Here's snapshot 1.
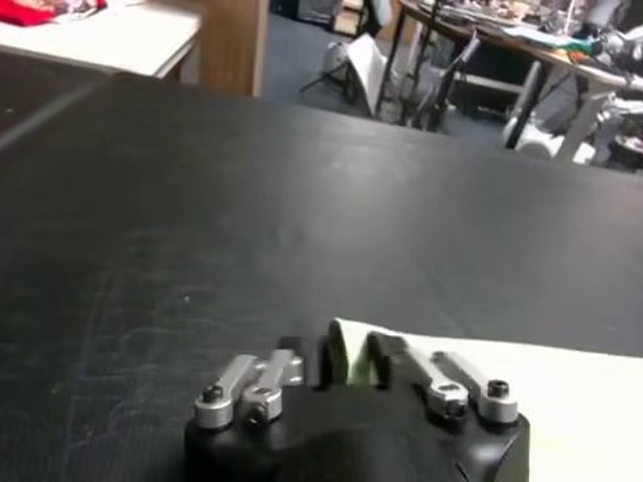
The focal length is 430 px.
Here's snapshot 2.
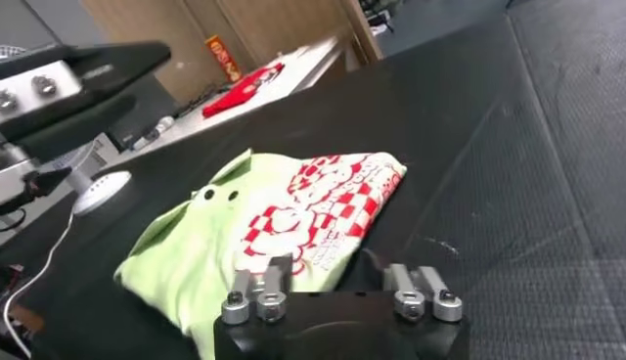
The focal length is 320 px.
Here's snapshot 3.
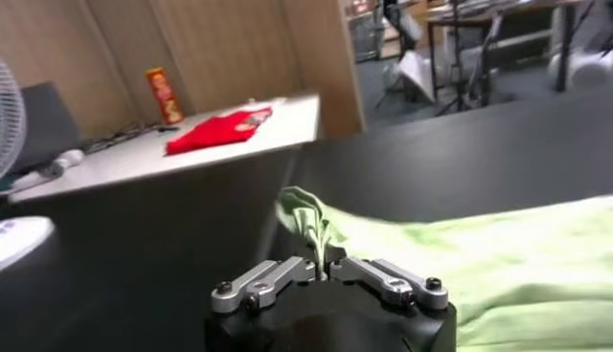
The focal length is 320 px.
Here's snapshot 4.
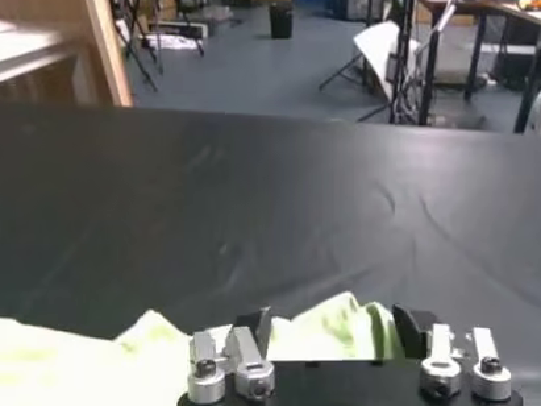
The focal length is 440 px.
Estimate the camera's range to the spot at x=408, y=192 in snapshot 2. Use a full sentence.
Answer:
The spot at x=408, y=192 in snapshot 2 is at a depth of 10.8 inches.
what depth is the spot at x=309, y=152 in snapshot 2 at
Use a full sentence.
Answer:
The spot at x=309, y=152 in snapshot 2 has a depth from the camera of 17.4 inches.
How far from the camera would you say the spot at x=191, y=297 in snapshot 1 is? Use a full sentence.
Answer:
From the look of it, the spot at x=191, y=297 in snapshot 1 is 9.5 inches from the camera.
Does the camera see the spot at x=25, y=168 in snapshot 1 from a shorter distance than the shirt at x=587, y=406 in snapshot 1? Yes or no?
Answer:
No.
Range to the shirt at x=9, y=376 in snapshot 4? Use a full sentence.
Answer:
In camera coordinates, the shirt at x=9, y=376 in snapshot 4 has a depth of 8.6 inches.
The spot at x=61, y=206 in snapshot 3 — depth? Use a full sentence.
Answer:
The spot at x=61, y=206 in snapshot 3 lies at roughly 27.8 inches from the camera.
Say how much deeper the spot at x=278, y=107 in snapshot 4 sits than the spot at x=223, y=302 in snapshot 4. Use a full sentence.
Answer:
From the viewpoint, the spot at x=278, y=107 in snapshot 4 is farther than the spot at x=223, y=302 in snapshot 4 by approximately 106.7 inches.
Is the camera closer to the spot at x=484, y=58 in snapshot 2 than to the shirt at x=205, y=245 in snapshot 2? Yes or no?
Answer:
No.
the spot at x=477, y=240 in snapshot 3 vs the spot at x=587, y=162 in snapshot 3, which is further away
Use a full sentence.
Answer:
Of the spot at x=477, y=240 in snapshot 3 and the spot at x=587, y=162 in snapshot 3, the more distant from the viewpoint is the spot at x=587, y=162 in snapshot 3.
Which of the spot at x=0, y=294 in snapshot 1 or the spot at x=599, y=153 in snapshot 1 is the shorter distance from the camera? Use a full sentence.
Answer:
The nearer to the camera, of the spot at x=0, y=294 in snapshot 1 and the spot at x=599, y=153 in snapshot 1, is the spot at x=0, y=294 in snapshot 1.
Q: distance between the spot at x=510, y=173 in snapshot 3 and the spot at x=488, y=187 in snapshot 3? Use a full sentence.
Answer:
The distance of the spot at x=510, y=173 in snapshot 3 from the spot at x=488, y=187 in snapshot 3 is about 1.7 inches.
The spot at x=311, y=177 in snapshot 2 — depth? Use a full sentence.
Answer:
The estimated depth of the spot at x=311, y=177 in snapshot 2 from the camera is 12.7 inches.
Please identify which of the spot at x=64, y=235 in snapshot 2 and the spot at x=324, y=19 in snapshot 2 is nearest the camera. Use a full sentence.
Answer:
The spot at x=64, y=235 in snapshot 2 and the spot at x=324, y=19 in snapshot 2 differ in depth, and the closer of them is the spot at x=64, y=235 in snapshot 2.
